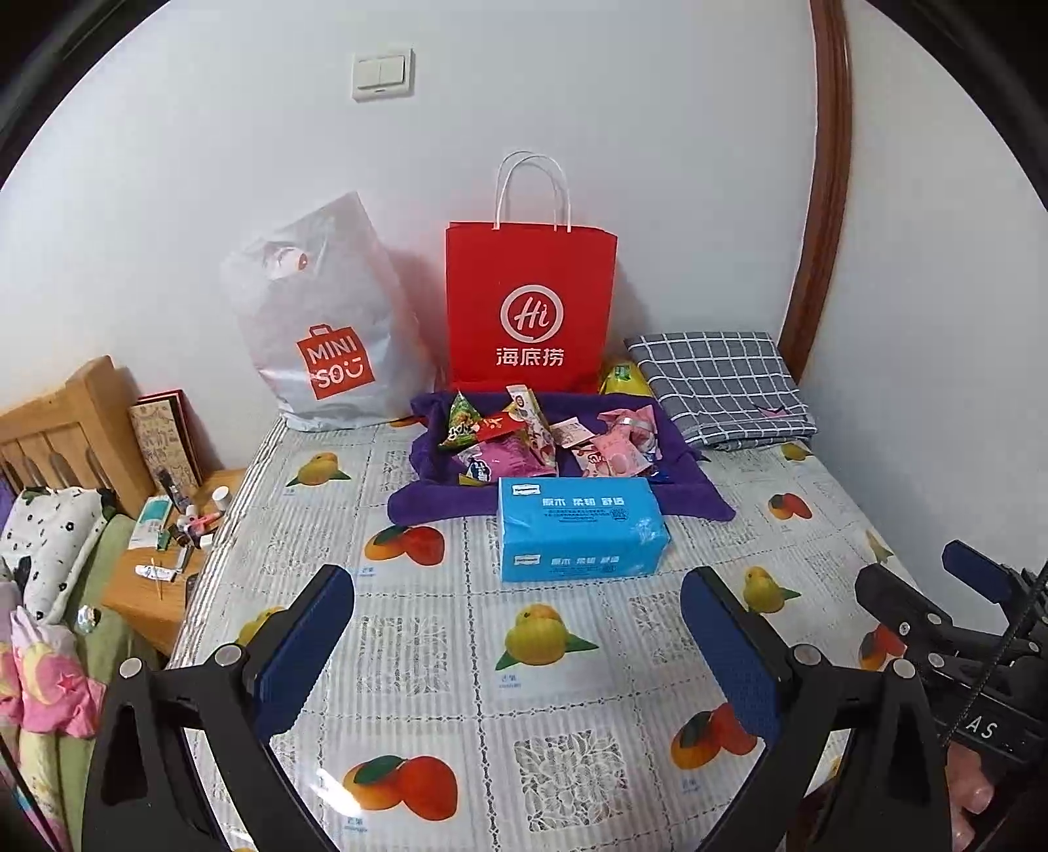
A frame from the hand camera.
[request] Give the pixel coordinates of the purple cloth.
[reply] column 433, row 504
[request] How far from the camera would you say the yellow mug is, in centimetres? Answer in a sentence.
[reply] I can't answer that: there isn't a yellow mug in the photo.
[request] Planning a pinch grasp: is the blue tissue pack narrower than the 20 cm finger gap?
[reply] Yes
[request] Where in the image do you see a red paper bag, and how far from the camera (in centimetres)?
[reply] column 530, row 305, 51.1 cm
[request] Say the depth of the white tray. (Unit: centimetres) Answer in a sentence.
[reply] I don't see the white tray anywhere in the frame.
